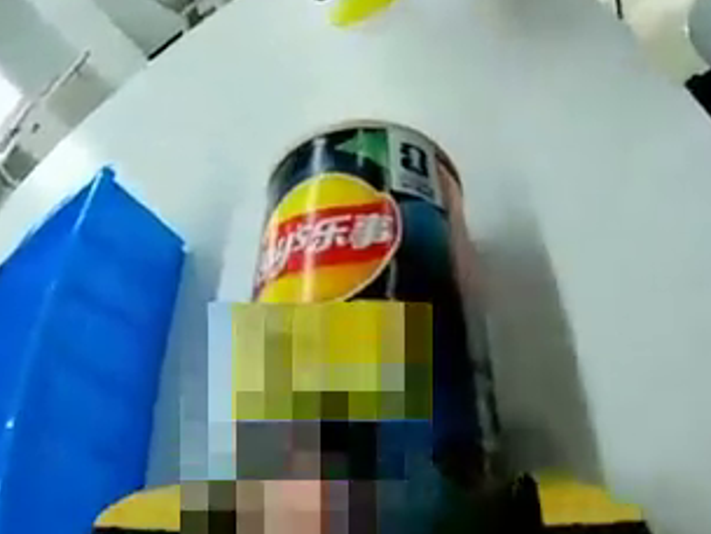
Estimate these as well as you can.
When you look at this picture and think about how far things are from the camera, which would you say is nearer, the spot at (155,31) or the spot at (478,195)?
The spot at (478,195)
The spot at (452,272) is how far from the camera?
12.4 cm
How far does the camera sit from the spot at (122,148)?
53.3 cm
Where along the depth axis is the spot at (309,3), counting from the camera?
46.0 cm
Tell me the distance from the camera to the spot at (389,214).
12.4 cm
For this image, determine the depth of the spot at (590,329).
13.8 cm
